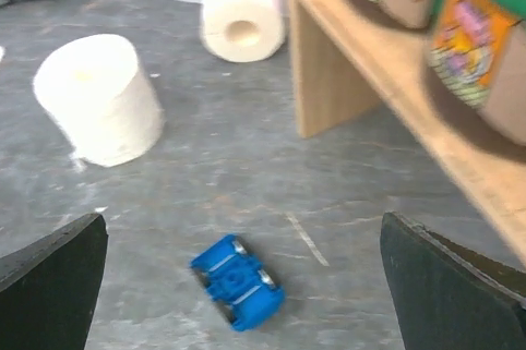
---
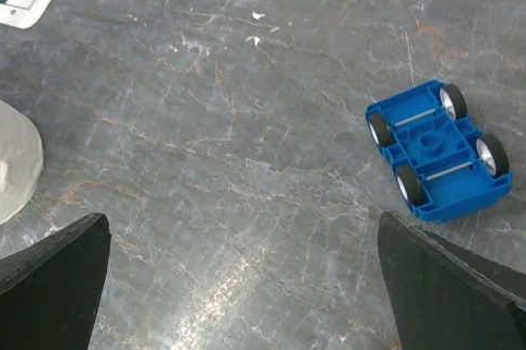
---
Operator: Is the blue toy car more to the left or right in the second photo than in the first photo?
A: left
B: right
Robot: B
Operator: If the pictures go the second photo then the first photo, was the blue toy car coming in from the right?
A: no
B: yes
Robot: B
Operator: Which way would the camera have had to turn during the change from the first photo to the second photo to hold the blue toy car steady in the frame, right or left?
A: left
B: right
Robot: B
